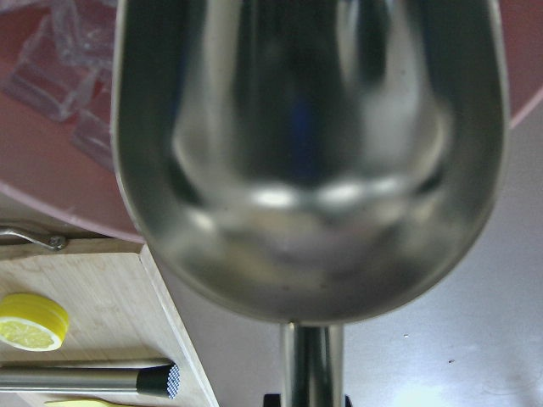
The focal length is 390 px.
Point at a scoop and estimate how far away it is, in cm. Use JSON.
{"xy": [310, 146], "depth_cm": 9.0}
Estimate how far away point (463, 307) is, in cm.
34.9
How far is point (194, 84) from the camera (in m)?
0.093
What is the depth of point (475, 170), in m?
0.099
